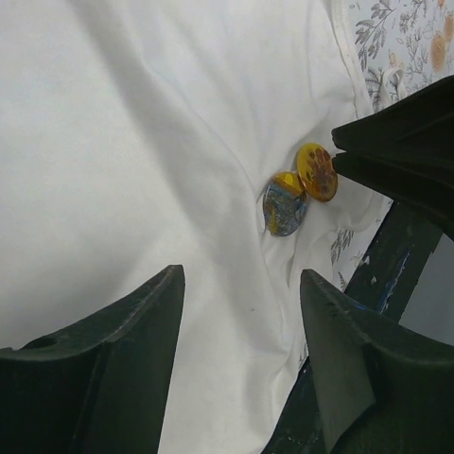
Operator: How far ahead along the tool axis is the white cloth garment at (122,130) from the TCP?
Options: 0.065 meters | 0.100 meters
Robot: 0.065 meters
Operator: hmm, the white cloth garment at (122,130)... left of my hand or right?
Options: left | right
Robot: left
